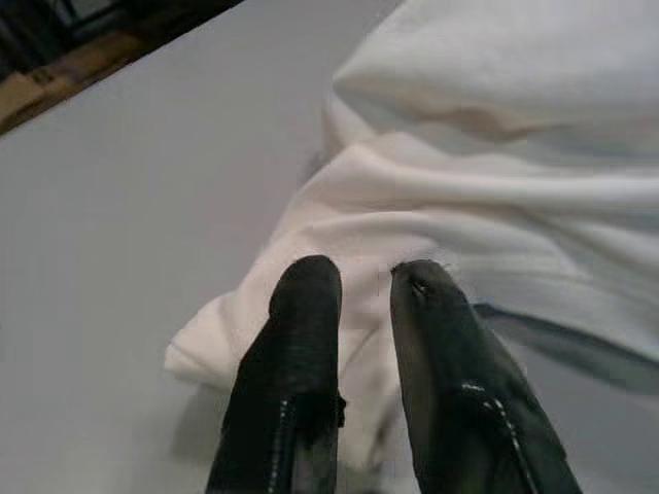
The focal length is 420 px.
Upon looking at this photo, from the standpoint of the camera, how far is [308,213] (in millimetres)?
154

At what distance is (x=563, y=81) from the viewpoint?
105mm

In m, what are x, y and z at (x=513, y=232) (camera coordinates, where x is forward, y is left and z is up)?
(0.130, -0.056, 0.006)

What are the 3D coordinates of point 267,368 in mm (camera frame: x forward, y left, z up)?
(63, 10, -18)

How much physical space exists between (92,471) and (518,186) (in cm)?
17.3

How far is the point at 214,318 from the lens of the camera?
140 mm

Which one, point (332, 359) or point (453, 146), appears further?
point (453, 146)

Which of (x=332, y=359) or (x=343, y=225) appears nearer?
(x=332, y=359)

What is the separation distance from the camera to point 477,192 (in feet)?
0.417

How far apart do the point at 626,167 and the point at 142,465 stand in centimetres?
17.8

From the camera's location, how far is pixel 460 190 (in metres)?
0.129

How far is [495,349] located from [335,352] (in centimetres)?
2.6

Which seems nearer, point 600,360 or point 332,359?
point 332,359

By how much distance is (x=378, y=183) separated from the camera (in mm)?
139

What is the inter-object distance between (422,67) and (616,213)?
7.0cm

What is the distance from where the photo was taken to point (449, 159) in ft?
0.446

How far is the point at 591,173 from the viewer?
118 millimetres

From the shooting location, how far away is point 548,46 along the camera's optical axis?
0.342 feet

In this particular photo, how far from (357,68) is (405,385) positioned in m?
0.108

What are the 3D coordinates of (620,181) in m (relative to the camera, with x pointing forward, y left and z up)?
(0.111, -0.077, 0.019)
